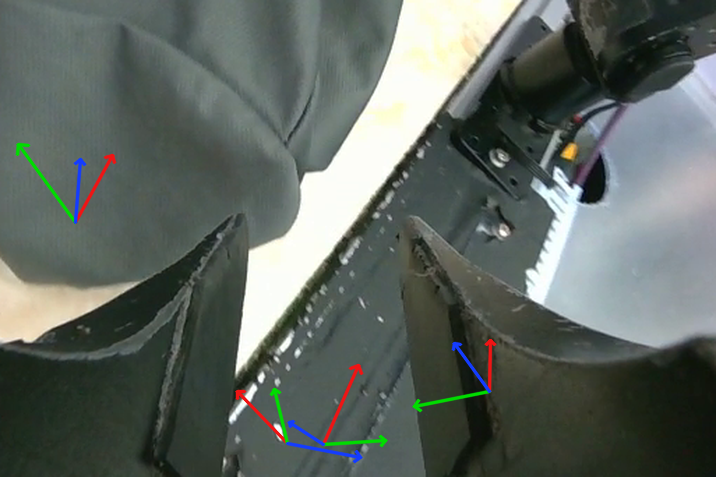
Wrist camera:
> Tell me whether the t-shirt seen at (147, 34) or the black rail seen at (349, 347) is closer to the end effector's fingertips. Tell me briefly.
The nearer one: the t-shirt.
